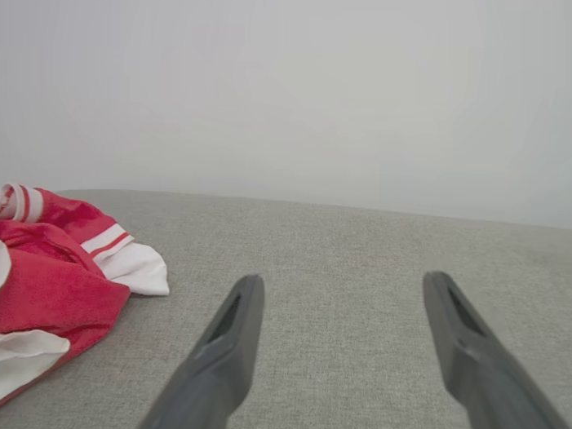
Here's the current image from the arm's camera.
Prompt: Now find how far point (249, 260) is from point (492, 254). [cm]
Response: I'd say 22.8 centimetres.

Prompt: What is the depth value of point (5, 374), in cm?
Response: Approximately 23.0 centimetres.

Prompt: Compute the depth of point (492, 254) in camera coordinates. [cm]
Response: Somewhere near 36.4 centimetres.

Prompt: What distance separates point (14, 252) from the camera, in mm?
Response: Its depth is about 235 millimetres.

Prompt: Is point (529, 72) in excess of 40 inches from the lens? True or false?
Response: False.

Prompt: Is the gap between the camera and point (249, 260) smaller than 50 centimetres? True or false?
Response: True.

